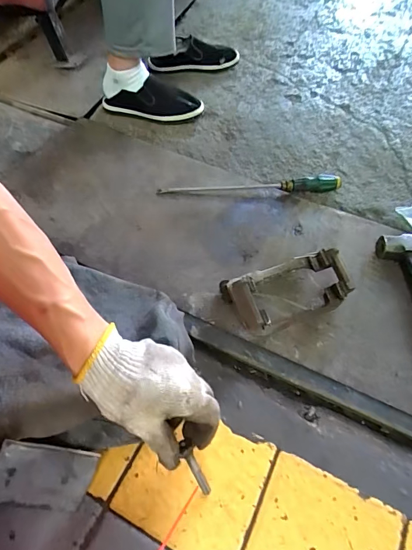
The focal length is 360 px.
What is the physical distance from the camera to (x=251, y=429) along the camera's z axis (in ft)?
1.52

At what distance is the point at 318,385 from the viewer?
0.53m

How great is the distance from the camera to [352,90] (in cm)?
98.0

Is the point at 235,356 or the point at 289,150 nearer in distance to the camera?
the point at 235,356

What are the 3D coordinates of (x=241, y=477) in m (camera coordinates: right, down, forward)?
(0.042, 0.242, 0.429)

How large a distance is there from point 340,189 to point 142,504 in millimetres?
674

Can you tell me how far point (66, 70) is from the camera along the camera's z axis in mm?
1040

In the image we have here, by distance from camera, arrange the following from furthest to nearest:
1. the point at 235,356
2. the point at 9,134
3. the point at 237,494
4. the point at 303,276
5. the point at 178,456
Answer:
the point at 9,134, the point at 303,276, the point at 235,356, the point at 237,494, the point at 178,456

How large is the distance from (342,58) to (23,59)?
95.2 cm

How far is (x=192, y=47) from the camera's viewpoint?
0.99 m

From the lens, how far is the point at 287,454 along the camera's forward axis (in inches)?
17.44

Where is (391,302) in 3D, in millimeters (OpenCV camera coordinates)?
(311, 45, 599)

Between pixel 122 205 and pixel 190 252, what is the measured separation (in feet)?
0.62

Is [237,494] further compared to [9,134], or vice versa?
[9,134]

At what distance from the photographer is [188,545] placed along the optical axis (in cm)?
39.0

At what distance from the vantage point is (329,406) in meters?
0.52

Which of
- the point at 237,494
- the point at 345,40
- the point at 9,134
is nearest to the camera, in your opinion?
the point at 237,494

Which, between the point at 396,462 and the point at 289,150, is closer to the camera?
the point at 396,462

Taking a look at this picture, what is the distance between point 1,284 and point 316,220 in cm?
57.5

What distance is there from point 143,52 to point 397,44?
33.26 inches

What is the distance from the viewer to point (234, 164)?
0.82m

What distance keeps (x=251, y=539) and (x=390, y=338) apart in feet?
1.14

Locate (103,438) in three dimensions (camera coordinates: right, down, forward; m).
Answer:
(-0.118, 0.188, 0.412)
